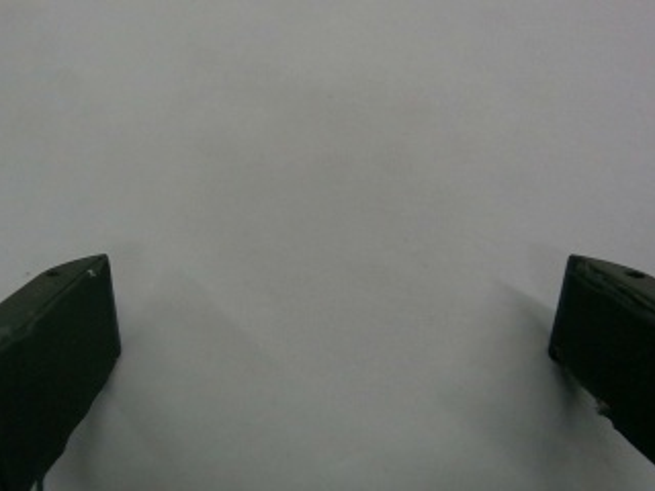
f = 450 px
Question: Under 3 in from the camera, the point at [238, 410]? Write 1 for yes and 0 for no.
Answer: 0

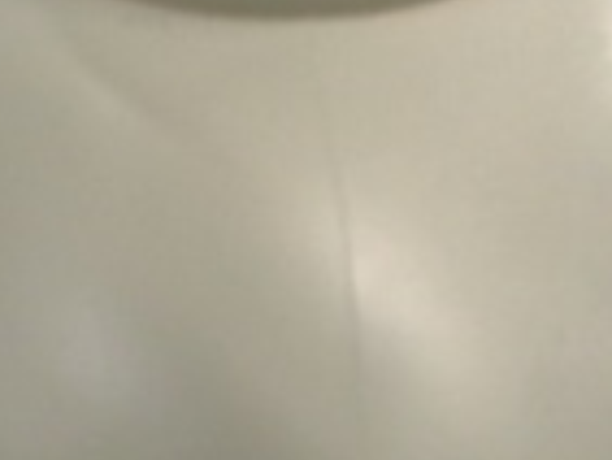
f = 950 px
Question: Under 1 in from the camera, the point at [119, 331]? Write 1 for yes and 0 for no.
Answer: 0

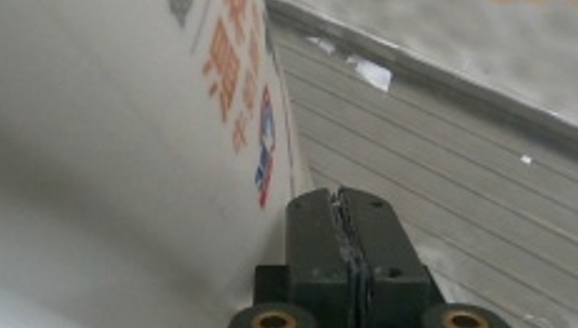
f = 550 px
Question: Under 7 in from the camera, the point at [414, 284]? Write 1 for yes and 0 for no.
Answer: 1

